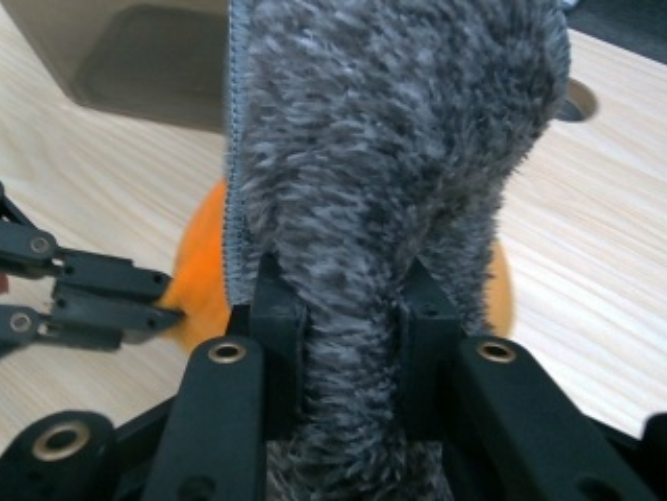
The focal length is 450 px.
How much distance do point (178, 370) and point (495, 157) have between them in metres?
0.196

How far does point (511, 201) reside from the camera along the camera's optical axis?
0.973ft

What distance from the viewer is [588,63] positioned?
37.2 cm

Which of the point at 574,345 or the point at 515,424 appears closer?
the point at 515,424

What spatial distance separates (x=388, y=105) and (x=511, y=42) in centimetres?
2.0

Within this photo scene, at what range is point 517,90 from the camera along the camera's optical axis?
0.073 meters

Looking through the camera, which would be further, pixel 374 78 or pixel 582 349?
pixel 582 349

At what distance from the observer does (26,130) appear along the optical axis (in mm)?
290

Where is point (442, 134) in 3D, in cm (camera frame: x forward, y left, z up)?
(7.2, -1.7, 1.8)

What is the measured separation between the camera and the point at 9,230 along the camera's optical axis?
134mm

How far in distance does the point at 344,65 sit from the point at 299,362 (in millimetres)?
48

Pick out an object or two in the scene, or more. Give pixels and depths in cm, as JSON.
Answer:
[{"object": "fluffy grey cloth", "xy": [386, 134], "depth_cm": 7.2}]

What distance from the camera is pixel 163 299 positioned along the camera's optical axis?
15.1cm

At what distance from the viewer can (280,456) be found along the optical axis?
0.080 m

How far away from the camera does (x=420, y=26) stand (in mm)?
68

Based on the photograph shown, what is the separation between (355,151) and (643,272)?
273 mm

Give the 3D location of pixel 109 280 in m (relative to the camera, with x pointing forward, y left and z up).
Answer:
(0.145, 0.075, -0.010)

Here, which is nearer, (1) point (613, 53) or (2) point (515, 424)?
(2) point (515, 424)
